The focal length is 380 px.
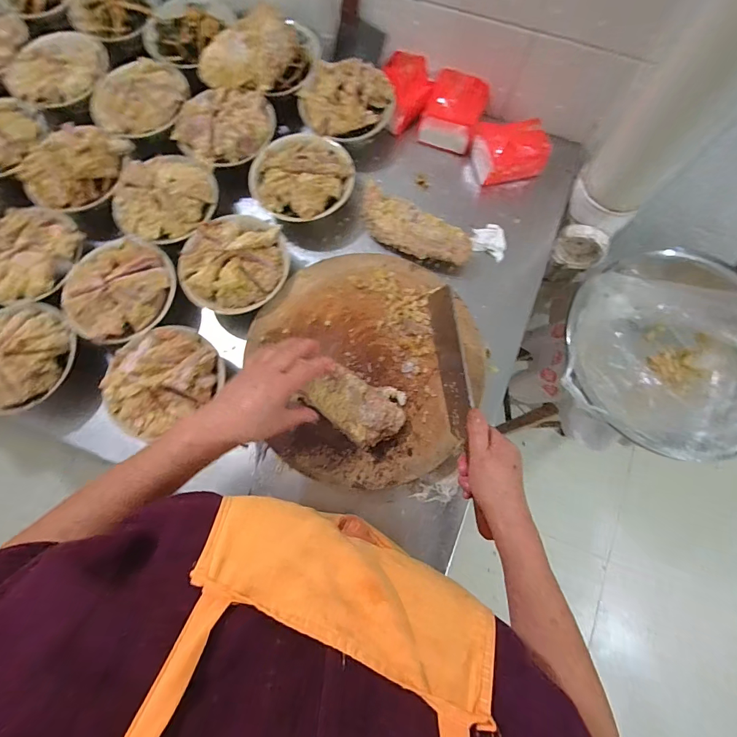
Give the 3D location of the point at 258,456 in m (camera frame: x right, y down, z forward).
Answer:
(-0.161, 0.129, 0.559)

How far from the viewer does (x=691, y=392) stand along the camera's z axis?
0.77 metres

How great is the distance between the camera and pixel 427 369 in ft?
1.80

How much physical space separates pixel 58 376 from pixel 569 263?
0.88m

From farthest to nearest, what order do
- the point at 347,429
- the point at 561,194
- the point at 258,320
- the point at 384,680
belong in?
the point at 561,194 > the point at 258,320 > the point at 347,429 > the point at 384,680

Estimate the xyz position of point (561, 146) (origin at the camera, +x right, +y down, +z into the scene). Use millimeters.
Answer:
(333, -383, 659)

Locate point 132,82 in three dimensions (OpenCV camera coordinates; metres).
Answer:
(-0.411, -0.498, 0.666)

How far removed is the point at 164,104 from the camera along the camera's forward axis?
64.0 cm

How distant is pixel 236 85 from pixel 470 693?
2.762 ft

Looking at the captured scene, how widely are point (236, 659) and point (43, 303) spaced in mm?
621

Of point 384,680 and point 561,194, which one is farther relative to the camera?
point 561,194

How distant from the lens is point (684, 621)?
1376 millimetres

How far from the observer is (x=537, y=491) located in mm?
1359

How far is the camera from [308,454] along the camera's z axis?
52.1cm

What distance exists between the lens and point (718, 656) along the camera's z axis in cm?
131.2

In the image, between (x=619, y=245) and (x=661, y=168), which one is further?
(x=619, y=245)

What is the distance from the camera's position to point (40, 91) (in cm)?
65.8

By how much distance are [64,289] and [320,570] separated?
594 millimetres

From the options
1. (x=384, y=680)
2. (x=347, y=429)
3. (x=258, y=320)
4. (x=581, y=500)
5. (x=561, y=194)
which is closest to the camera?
(x=384, y=680)

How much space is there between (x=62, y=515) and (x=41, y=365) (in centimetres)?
31.1

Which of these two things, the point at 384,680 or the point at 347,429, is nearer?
the point at 384,680

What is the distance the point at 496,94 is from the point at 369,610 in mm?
814

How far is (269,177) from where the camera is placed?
60.4 cm
